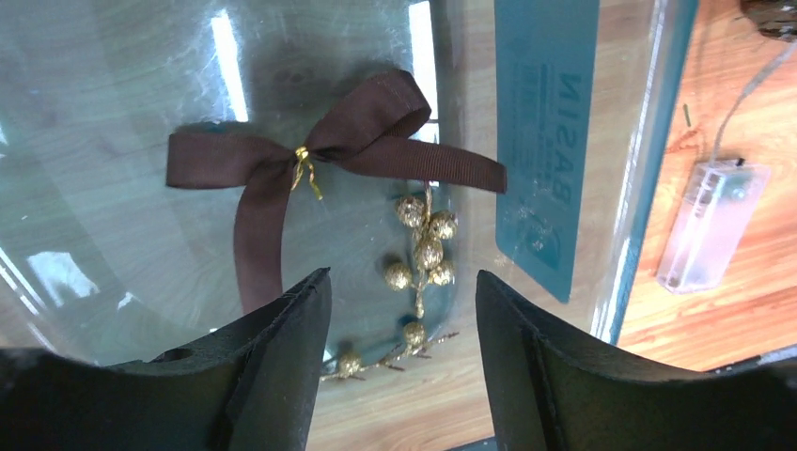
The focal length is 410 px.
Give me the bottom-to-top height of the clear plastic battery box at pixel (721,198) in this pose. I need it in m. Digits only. 0.017
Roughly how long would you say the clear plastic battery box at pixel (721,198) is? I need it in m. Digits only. 0.081
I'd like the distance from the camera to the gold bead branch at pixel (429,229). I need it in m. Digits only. 0.177
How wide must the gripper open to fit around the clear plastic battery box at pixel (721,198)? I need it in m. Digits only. 0.039
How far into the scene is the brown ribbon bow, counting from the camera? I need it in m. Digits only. 0.153
